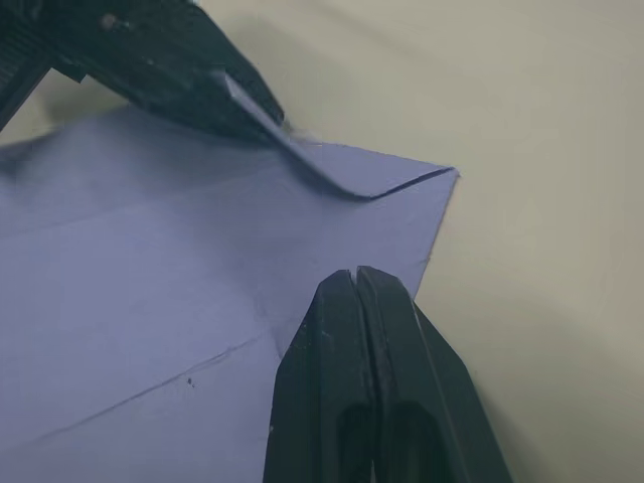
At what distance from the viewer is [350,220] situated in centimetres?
11.5

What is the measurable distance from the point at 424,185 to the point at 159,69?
0.085 m

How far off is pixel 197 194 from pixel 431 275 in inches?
2.91

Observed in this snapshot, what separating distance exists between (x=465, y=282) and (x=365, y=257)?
0.027m

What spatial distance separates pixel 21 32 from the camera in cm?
11.1

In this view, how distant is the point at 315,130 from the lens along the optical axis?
130 millimetres

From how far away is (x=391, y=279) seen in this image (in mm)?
81

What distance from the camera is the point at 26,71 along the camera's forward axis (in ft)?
0.380

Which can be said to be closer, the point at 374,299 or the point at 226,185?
the point at 374,299

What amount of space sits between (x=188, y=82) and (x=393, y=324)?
3.76 inches

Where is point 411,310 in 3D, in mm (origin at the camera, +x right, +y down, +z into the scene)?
(16, 13, 72)

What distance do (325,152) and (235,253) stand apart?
4.3cm

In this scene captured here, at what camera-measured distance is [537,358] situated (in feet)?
0.292

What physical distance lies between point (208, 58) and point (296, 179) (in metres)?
0.044

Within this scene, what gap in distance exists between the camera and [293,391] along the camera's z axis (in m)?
0.062

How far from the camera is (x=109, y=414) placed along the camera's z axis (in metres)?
0.088

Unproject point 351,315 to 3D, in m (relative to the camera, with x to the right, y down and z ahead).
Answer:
(0.005, 0.014, 0.070)

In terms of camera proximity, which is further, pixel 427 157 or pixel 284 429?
pixel 427 157

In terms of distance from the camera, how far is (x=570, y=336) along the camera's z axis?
9.0 cm

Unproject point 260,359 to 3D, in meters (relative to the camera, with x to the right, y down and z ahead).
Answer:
(-0.014, 0.028, 0.092)
